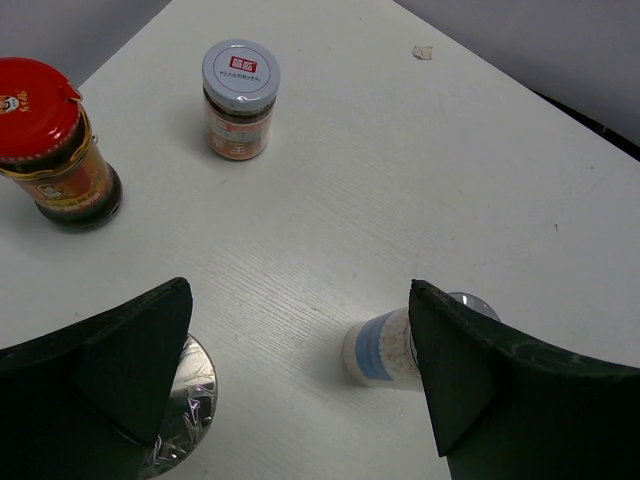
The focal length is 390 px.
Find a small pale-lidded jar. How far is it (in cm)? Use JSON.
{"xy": [241, 72], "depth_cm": 30.6}
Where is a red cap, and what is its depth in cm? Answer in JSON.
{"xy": [38, 100], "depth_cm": 22.2}
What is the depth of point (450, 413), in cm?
10.4
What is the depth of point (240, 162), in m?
0.387
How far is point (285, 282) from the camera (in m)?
0.361
